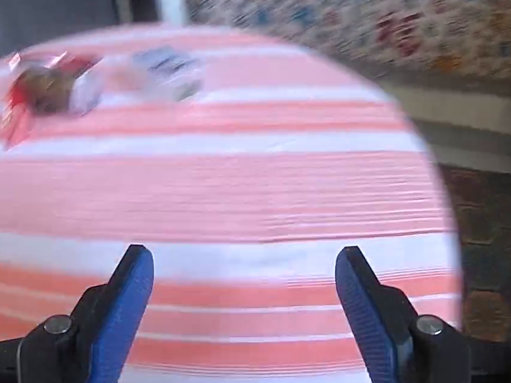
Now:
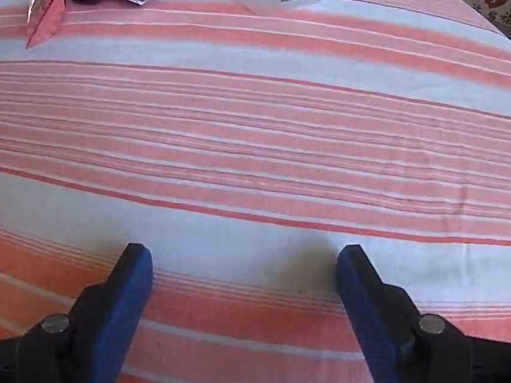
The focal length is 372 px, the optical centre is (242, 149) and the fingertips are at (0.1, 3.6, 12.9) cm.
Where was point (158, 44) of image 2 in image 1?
[97, 140]
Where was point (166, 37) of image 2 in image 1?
[102, 135]
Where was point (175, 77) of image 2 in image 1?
[110, 160]
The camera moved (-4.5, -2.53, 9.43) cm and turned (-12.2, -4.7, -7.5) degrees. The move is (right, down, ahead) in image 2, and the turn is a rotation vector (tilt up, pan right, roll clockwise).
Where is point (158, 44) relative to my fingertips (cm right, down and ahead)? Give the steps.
Same point in image 1: (97, 140)
Lens distortion: too large to triangulate
Estimated depth ≈ 20.4 cm
Right of the camera ≈ -4.8 cm
Down from the camera ≈ -6.0 cm
Offset = (right, down, depth) - fingertips = (-4.8, -6.0, 20.4) - (0.1, 3.6, 12.9) = (-4.9, -9.6, 7.5) cm
Would closing now pinch that exact spot? no
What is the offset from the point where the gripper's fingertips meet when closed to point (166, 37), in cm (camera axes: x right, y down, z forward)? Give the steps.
Same point in image 1: (102, 135)
Lens distortion: too large to triangulate
Estimated depth ≈ 20.9 cm
Right of the camera ≈ -4.4 cm
Down from the camera ≈ -6.6 cm
Offset = (right, down, depth) - fingertips = (-4.4, -6.6, 20.9) - (0.1, 3.6, 12.9) = (-4.5, -10.2, 8.0) cm
Would closing now pinch that exact spot? no
